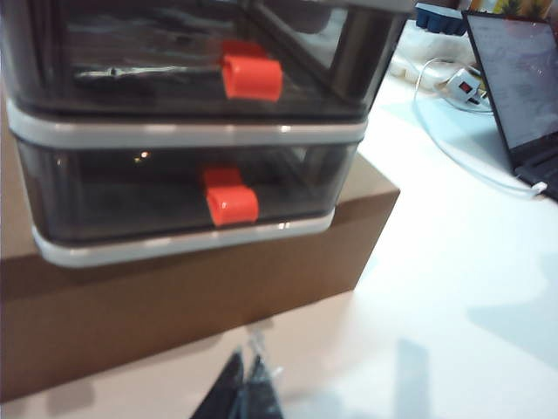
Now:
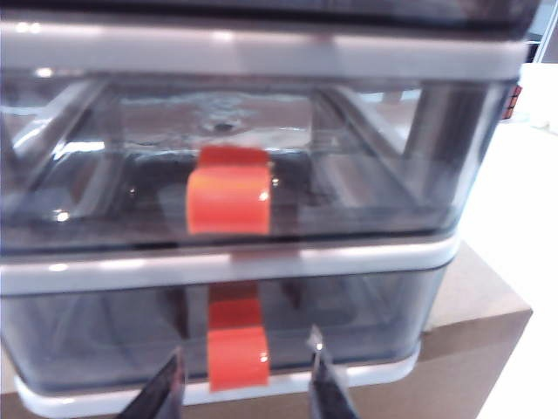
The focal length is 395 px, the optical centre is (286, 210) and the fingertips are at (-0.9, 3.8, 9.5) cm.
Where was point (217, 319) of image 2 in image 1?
[212, 181]
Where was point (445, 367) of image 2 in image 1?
[346, 231]
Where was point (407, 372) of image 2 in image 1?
[327, 227]
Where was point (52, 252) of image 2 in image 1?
[108, 116]
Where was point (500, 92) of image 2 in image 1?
[399, 23]
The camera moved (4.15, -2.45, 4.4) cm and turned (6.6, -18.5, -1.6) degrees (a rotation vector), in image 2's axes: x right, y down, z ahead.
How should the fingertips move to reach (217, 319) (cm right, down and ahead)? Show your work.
Same point in image 1: (212, 181)
Lens distortion: small
Corrected for the turn = (212, 181) rotated by (-6.6, 18.5, 1.6) degrees = (341, 227)
Disparity in x = 341 − 217 = 124 px
Pixels from centre = 341 − 286 = 55 px
Depth = (focal length × move right − pixels from centre × move ahead) / disparity = (395 × 4.15 − 55 × 4.4) / 124 = (1639.25 − 242) / 124 = 1397.25 / 124 = 11.3 cm
Right of the camera = (x − centre x) × depth / focal length = (217 − 286) × 11.3 / 395 = -2.0 cm
Down from the camera = (y − centre y) × depth / focal length = (319 − 210) × 11.3 / 395 = 3.1 cm
Offset = (right, down, depth) − fingertips = (-2.0, 3.1, 11.3) − (-0.9, 3.8, 9.5) = (-1.1, -0.7, 1.8) cm
Would closing now pinch that exact spot? no
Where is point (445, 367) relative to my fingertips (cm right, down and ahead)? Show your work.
Same point in image 1: (346, 231)
Lens distortion: small
Corrected for the turn = (346, 231) rotated by (-6.6, 18.5, 1.6) degrees = (489, 286)
Disparity in y = 286 − 367 = -81 px
Pixels from centre = 286 − 210 = 76 px
Depth = (focal length × move down − pixels from centre × move ahead) / disparity = (395 × (-2.45) − 76 × 4.4) / (-81) = (-967.75 − 334.4) / (-81) = -1302.15 / (-81) = 16.1 cm
Right of the camera = (x − centre x) × depth / focal length = (445 − 286) × 16.1 / 395 = 6.5 cm
Down from the camera = (y − centre y) × depth / focal length = (367 − 210) × 16.1 / 395 = 6.4 cm
Offset = (right, down, depth) − fingertips = (6.5, 6.4, 16.1) − (-0.9, 3.8, 9.5) = (7.4, 2.6, 6.6) cm
Would closing now pinch that exact spot? no
